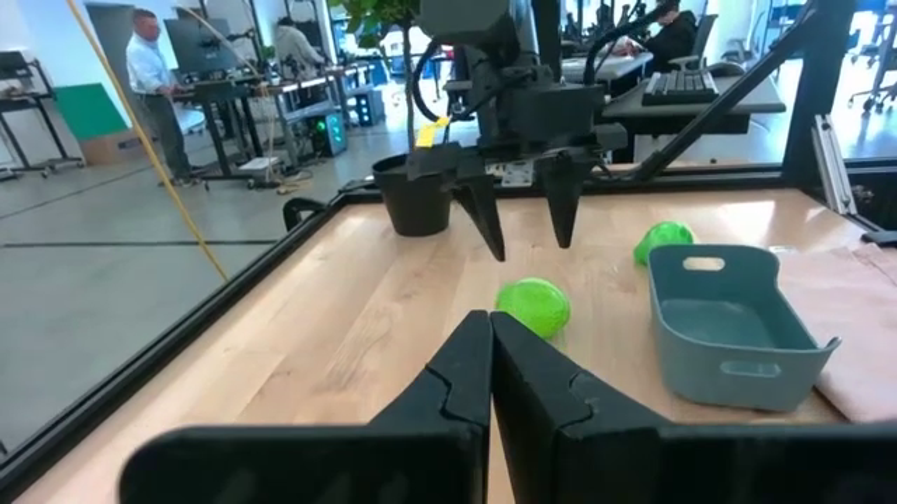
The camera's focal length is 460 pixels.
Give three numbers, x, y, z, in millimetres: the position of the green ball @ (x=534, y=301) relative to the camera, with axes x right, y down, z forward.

(73, 40, 402)

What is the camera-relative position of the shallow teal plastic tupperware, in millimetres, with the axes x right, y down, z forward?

(184, 64, 285)

